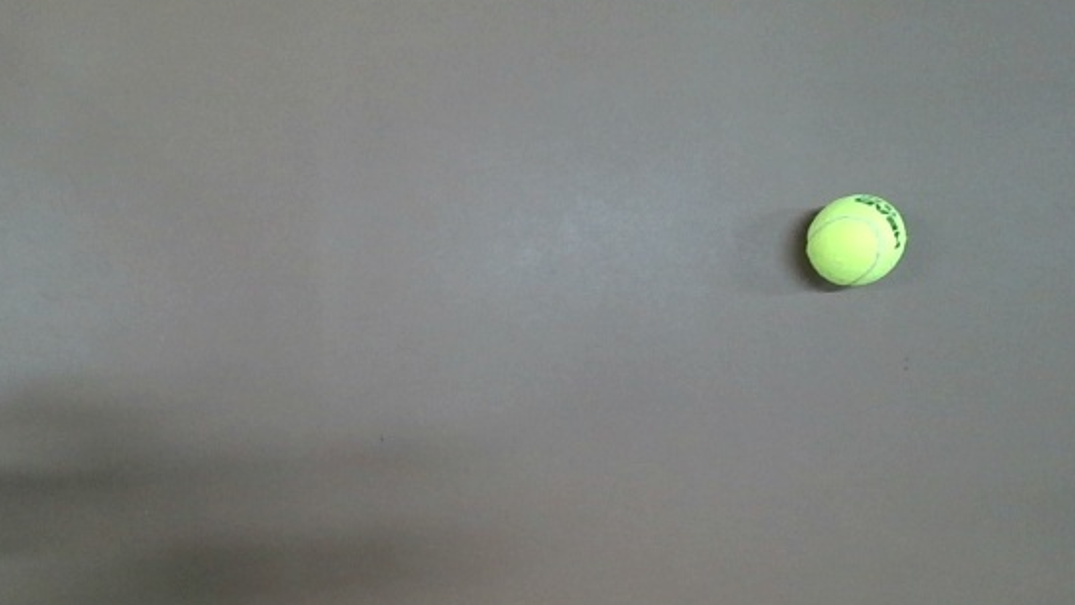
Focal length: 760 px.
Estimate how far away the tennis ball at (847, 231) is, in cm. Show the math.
Actual size ≈ 6.6 cm
Opposite edges: (825, 209), (889, 273)
Size in pixels = √((889 - 825)² + (273 - 209)²) = 91 px
Distance = focal length × actual size / size in pixels = 760 × 6.6 / 91 = 55.1 cm
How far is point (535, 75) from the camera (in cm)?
59.3
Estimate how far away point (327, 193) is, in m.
0.61
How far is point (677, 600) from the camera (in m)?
0.64
